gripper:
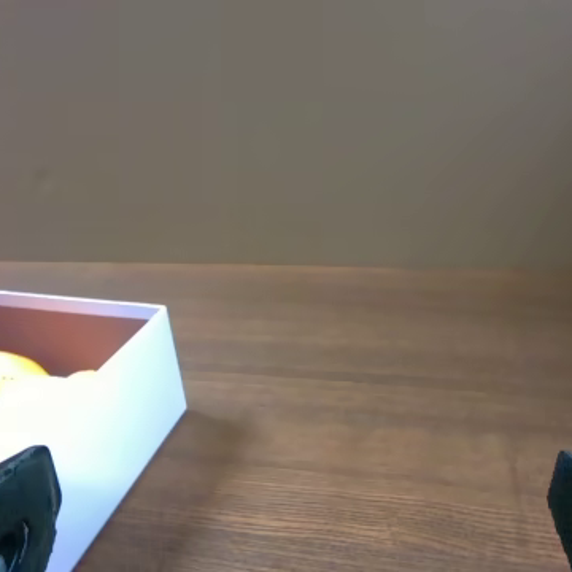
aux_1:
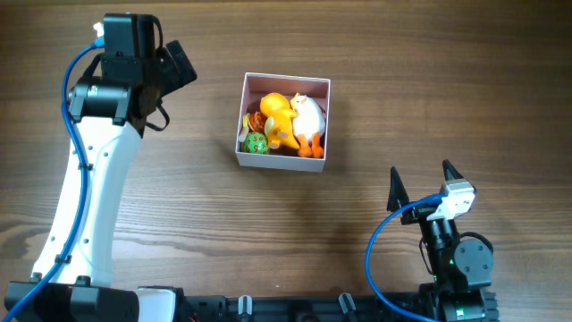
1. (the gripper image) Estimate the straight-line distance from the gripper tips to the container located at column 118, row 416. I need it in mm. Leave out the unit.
252
